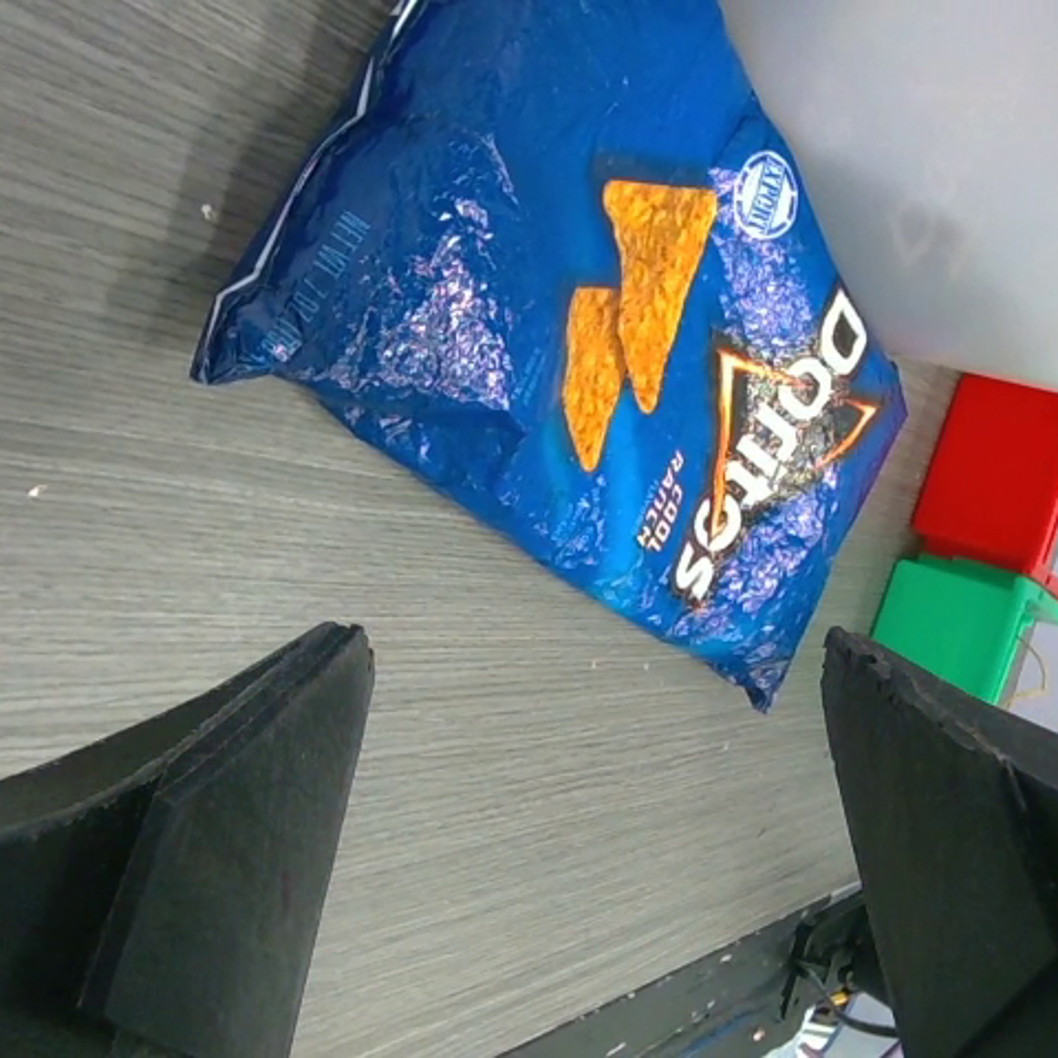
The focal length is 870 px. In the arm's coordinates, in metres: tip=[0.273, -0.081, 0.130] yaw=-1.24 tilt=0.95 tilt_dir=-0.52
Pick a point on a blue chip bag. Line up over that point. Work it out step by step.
Blue chip bag: at (545, 270)
Where the gripper would land: (272, 508)
Error right in the picture ≈ 0.059 m
Error up in the picture ≈ 0.059 m
Picture right, in the arm's axes = (cos(yaw), sin(yaw)) = (cos(-1.24), sin(-1.24)) = (0.325, -0.946)
Picture up, in the arm's axes = (-sin(yaw), cos(yaw)) = (0.946, 0.325)
Move = error right × picture right + error up × picture up = 0.059 × (0.325, -0.946) + 0.059 × (0.946, 0.325) = (0.075, -0.037) m
Target = tip + move = (0.273, -0.081) + (0.075, -0.037) = (0.348, -0.118) m
Distance to move = √(0.075² + (-0.037)²) = 0.084 m
Lined up before the move (within 0.02 m)? 0.084 ≥ 0.02, so no
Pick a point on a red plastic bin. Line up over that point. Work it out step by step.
Red plastic bin: at (1015, 450)
Where the gripper would land: (272, 508)
Error right in the picture ≈ 0.411 m
Error up in the picture ≈ -0.041 m (measured in the arm's xy plane; from this camera angle, the point appears above the landing spot)
Picture right, in the arm's axes = (cos(yaw), sin(yaw)) = (cos(-1.24), sin(-1.24)) = (0.325, -0.946)
Picture up, in the arm's axes = (-sin(yaw), cos(yaw)) = (0.946, 0.325)
Move = error right × picture right + error up × picture up = 0.411 × (0.325, -0.946) + (-0.041) × (0.946, 0.325) = (0.095, -0.402) m
Target = tip + move = (0.273, -0.081) + (0.095, -0.402) = (0.368, -0.483) m
Distance to move = √(0.095² + (-0.402)²) = 0.413 m
Lined up before the move (within 0.02 m)? 0.413 ≥ 0.02, so no
